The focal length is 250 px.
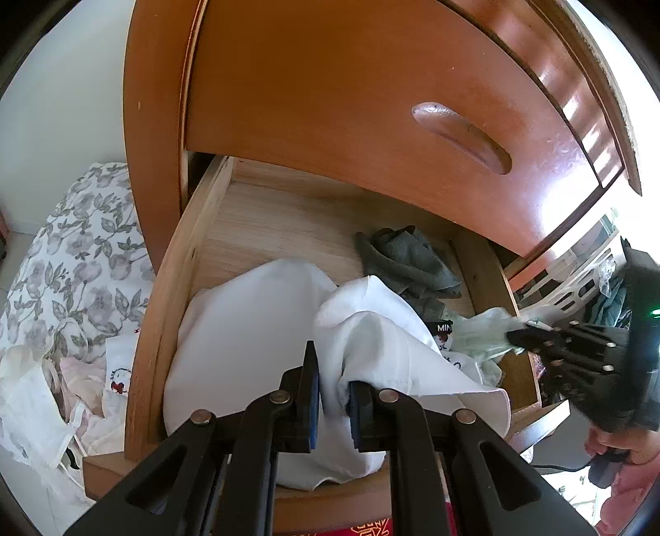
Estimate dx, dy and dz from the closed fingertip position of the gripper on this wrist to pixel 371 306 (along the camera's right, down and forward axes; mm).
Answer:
(24, -22, 10)

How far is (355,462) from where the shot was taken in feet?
0.327

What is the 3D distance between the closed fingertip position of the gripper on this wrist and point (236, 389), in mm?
61

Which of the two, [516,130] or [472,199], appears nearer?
[516,130]

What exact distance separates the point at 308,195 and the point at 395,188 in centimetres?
14.6

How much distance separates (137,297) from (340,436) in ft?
1.205

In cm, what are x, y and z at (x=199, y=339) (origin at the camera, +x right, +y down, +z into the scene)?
(-8.1, 3.5, 14.1)

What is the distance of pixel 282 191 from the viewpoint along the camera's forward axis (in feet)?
0.939

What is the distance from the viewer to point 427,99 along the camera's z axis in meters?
0.116

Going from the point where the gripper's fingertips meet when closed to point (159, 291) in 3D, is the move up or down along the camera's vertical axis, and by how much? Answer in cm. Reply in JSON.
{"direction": "up", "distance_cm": 3.1}

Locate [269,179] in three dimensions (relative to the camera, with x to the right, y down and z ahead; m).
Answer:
(-0.069, -0.122, 0.272)

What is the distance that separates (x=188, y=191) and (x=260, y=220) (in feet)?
0.306

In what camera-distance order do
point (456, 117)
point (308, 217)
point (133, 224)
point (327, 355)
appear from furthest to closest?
point (133, 224) → point (308, 217) → point (456, 117) → point (327, 355)

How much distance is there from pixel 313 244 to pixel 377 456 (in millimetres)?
207

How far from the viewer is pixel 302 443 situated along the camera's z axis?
63 millimetres

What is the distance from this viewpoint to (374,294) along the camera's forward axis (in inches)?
5.65

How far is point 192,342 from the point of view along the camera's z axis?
0.138 m

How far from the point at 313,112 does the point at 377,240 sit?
0.173m

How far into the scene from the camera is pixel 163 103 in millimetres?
98

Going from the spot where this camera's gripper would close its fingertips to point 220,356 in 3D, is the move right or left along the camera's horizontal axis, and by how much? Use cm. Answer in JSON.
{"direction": "left", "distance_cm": 6.6}

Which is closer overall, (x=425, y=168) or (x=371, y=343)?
(x=371, y=343)

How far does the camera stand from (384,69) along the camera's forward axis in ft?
0.332

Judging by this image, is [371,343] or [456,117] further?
[456,117]

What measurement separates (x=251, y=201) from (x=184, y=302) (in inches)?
5.73

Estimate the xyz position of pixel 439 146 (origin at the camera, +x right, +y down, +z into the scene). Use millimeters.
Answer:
(76, -94, 144)

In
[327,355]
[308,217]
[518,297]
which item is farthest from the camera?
[518,297]

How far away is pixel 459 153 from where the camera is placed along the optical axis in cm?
14.6
